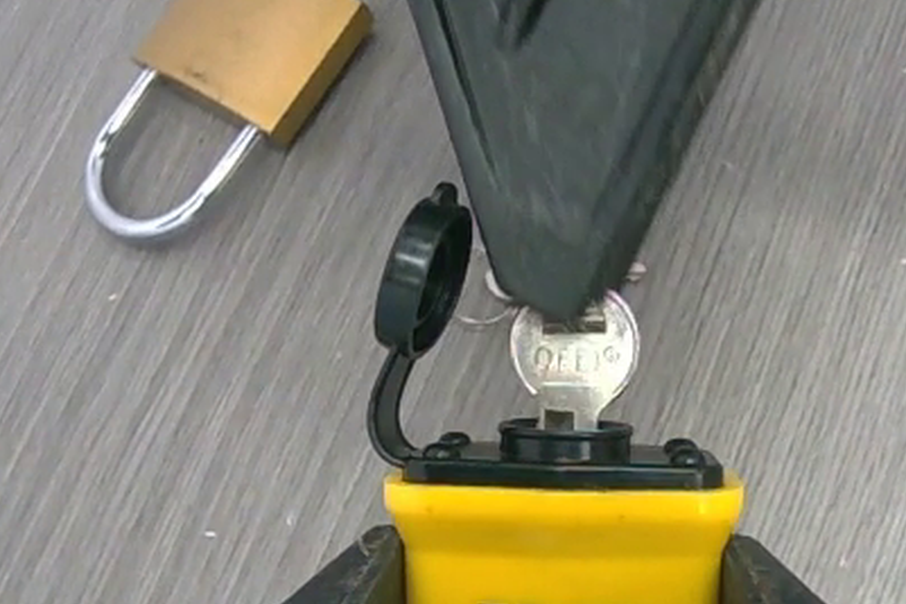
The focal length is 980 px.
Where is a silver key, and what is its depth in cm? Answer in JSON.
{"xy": [572, 358], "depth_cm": 13.8}
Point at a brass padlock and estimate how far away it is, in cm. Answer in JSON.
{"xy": [254, 41], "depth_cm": 29.9}
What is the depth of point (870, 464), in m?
0.233
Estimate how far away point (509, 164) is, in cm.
12.9
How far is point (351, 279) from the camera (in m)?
0.285
